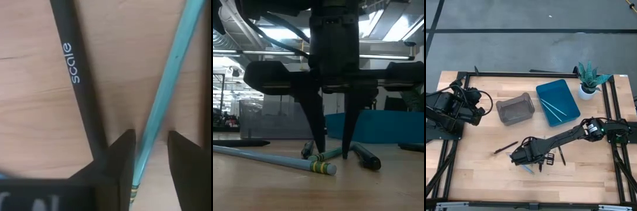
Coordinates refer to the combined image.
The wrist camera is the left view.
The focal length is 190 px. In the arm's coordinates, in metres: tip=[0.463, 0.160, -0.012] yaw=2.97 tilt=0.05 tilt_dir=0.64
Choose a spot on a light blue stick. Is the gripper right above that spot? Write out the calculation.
Light blue stick: at (169, 83)
Where the gripper would land: (152, 136)
Error right in the picture ≈ 0.007 m
Error up in the picture ≈ 0.033 m
Picture right, in the arm's axes = (cos(yaw), sin(yaw)) = (cos(2.97), sin(2.97)) = (-0.985, 0.171)
Picture up, in the arm's axes = (-sin(yaw), cos(yaw)) = (-0.171, -0.985)
Move = error right * picture right + error up * picture up = 0.007 * (-0.985, 0.171) + 0.033 * (-0.171, -0.985) = (-0.013, -0.031) m
New position = tip + move = (0.463, 0.160) + (-0.013, -0.031) = (0.450, 0.129) m
Length of the move = sqrt((-0.013)^2 + (-0.031)^2) = 0.034 m
Lined up (within 0.02 m)? 0.034 >= 0.02, so no
